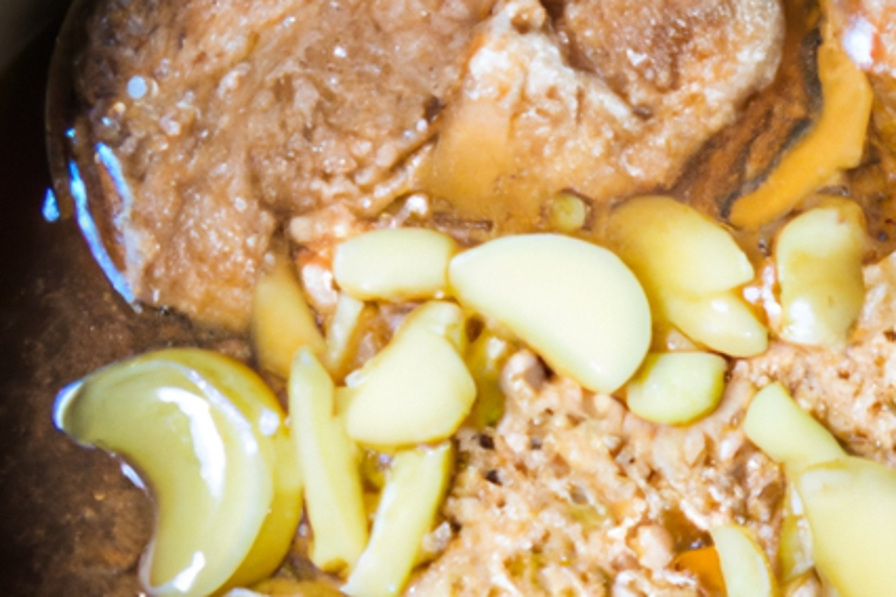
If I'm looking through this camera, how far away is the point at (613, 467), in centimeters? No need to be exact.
20 cm
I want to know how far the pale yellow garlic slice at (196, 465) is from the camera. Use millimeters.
203 mm
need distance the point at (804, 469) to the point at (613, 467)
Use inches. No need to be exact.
1 in
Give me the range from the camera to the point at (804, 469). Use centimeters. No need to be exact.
20 cm
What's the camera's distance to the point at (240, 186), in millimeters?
207 mm
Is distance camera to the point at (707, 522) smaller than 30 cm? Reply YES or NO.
YES
